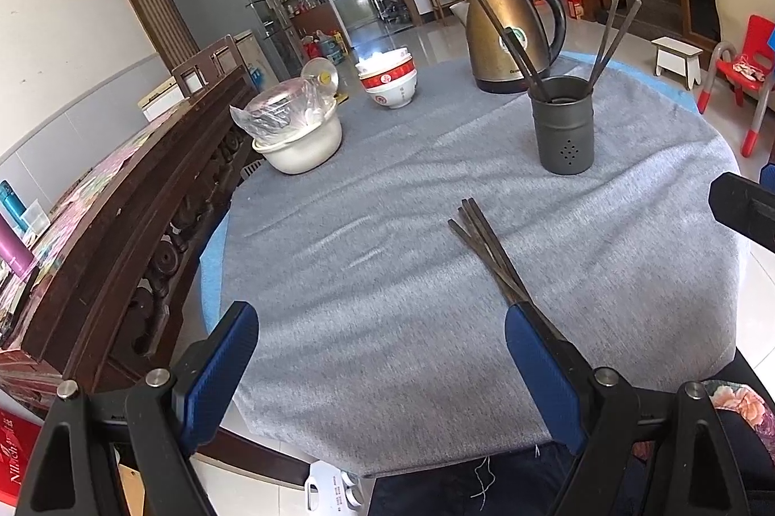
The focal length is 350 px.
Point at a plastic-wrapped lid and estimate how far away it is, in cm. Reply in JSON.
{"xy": [289, 107], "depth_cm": 57.0}
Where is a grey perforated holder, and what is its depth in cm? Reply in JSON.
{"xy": [564, 125], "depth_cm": 33.9}
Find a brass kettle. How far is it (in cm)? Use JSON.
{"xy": [494, 68], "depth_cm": 57.3}
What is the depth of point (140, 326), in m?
0.39
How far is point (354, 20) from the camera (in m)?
4.51
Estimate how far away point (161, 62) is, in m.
2.03
